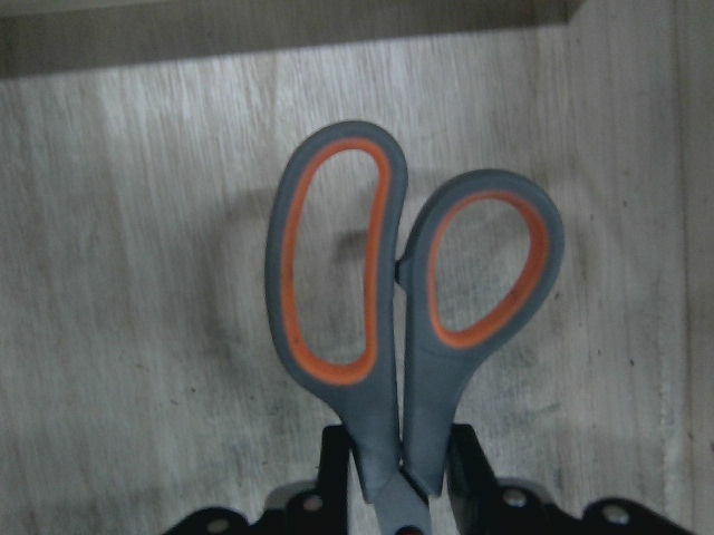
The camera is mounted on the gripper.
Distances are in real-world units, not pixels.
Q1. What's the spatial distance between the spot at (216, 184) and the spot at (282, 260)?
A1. Roughly 1.5 inches.

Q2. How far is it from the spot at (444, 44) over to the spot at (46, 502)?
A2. Approximately 7.8 inches.

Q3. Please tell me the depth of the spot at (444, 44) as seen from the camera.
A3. It's 6.6 inches away.

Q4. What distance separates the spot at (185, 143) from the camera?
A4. The camera is 6.2 inches from the spot at (185, 143).

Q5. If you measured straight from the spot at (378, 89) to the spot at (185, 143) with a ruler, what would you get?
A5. It comes to 2.5 inches.

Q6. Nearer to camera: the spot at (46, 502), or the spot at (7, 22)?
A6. Going with the spot at (7, 22).

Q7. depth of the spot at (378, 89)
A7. Depth: 6.5 inches.

